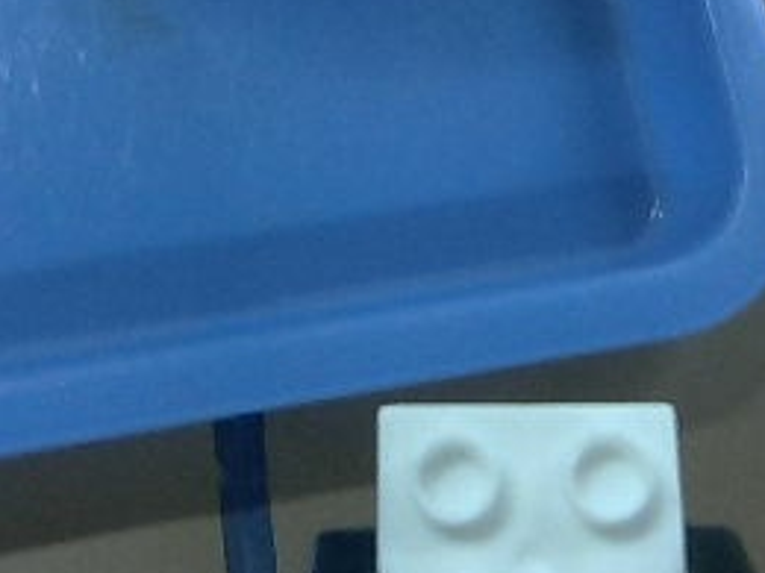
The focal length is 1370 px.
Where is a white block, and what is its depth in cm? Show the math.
Pixel: (531, 521)
Edge pixels: (378, 567), (684, 567)
Apparent size = 684 - 378 = 306 px
Actual size ~ 3.2 cm
Distance from the camera = focal length * actual size / apparent size = 1370 * 3.2 / 306 = 14.3 cm
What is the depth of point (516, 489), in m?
0.14
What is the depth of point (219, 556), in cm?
27.5
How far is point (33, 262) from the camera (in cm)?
29.2
